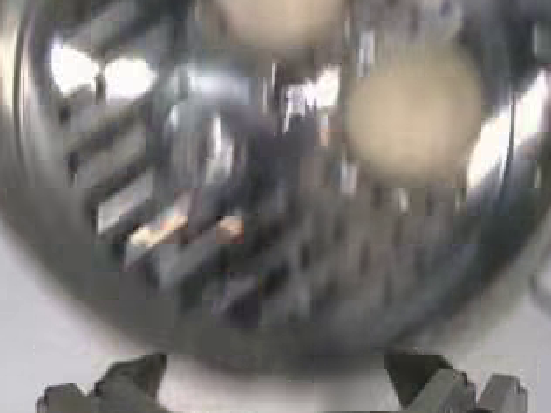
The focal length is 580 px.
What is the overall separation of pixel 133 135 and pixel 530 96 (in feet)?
0.69

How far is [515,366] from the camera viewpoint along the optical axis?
48.9cm

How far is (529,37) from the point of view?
12.02 inches

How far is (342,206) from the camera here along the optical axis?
0.33m

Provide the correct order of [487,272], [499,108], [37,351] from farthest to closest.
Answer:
[37,351], [499,108], [487,272]

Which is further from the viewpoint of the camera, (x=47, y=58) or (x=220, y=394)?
(x=220, y=394)

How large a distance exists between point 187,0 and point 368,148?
13.2 cm

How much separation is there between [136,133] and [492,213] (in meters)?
0.20

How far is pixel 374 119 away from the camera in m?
0.31

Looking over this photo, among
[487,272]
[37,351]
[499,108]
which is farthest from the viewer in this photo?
[37,351]

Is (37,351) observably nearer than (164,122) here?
No

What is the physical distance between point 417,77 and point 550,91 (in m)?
0.06

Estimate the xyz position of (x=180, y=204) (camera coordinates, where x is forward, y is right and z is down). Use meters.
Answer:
(0.317, -0.053, -0.001)

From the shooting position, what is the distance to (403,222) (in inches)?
12.79

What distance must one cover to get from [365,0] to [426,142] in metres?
0.10

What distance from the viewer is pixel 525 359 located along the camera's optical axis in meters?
0.49

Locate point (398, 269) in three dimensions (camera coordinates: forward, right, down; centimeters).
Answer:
(32.0, 6.8, 3.5)

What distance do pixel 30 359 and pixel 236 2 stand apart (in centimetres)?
31.6

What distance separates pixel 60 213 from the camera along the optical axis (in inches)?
11.72

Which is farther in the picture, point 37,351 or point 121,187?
point 37,351

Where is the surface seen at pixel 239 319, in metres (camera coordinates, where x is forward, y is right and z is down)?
(0.314, -0.020, 0.063)

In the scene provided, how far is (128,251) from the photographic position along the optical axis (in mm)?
309

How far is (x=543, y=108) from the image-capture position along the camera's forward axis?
11.50 inches
